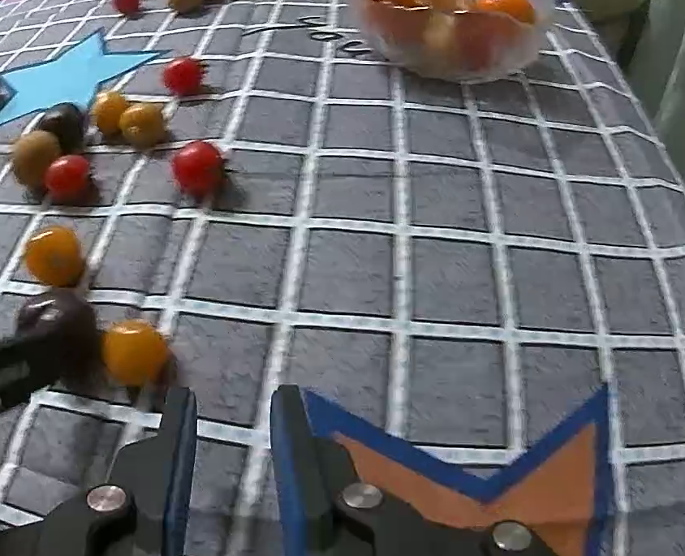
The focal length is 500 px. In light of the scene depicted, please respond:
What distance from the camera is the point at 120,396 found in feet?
0.472

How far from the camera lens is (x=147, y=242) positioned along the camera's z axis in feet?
0.598

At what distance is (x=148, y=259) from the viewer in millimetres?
177

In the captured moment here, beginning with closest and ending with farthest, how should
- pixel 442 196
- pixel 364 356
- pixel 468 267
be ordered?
1. pixel 364 356
2. pixel 468 267
3. pixel 442 196

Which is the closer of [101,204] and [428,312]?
[428,312]

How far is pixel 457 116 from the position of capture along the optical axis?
0.240m

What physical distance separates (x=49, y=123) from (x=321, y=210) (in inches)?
5.48

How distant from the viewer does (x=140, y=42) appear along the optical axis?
0.939 ft

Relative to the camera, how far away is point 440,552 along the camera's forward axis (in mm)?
69

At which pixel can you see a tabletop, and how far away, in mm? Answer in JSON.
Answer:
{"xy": [445, 227], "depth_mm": 194}

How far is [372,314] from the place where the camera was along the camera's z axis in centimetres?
16.9

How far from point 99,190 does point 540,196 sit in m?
0.196

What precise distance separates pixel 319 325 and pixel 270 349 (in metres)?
0.018

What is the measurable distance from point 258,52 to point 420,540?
272 millimetres

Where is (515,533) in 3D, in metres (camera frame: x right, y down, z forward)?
(0.030, 0.040, 0.069)

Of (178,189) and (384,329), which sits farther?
(178,189)

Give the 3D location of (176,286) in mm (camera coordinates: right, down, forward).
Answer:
(-59, 3, 171)

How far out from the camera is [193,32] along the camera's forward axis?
29.1 centimetres
